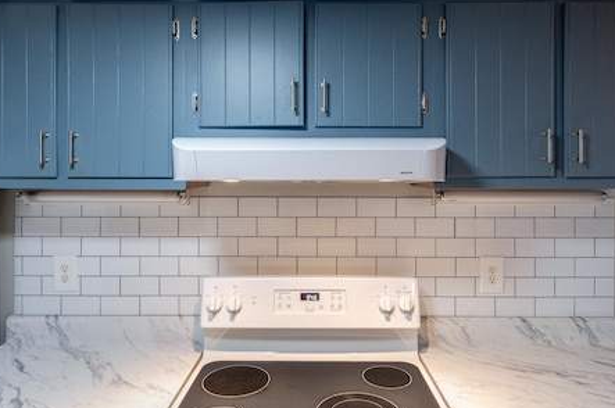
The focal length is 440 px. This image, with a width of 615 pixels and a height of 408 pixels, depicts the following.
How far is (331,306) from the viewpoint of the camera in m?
1.60

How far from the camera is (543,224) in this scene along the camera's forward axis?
1.73 metres

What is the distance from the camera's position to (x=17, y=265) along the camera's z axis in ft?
5.83

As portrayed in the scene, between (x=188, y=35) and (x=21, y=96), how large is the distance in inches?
23.6

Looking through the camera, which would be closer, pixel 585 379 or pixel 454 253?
pixel 585 379

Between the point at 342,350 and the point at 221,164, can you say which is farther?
the point at 342,350

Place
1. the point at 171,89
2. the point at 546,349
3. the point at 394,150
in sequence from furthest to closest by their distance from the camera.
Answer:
the point at 546,349 > the point at 171,89 > the point at 394,150

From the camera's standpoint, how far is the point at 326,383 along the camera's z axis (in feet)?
4.79

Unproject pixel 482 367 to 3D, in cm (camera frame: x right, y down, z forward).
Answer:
(61, 57, 156)

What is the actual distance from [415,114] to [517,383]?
3.05 feet

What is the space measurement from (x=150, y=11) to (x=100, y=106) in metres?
0.36

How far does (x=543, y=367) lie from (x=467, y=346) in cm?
27

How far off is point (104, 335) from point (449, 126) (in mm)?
1527

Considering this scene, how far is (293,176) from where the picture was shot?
1.24m

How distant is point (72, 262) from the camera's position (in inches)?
69.6

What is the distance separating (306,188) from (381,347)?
0.66 meters

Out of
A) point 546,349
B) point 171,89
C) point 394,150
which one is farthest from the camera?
point 546,349

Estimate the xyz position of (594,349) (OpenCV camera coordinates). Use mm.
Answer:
(1104, 553, 1694)

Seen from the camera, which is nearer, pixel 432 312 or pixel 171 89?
pixel 171 89

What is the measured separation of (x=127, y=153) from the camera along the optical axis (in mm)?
1463

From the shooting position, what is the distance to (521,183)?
144cm

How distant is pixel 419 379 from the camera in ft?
4.83

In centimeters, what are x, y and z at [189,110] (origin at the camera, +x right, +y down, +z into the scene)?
(-39, -32, 144)
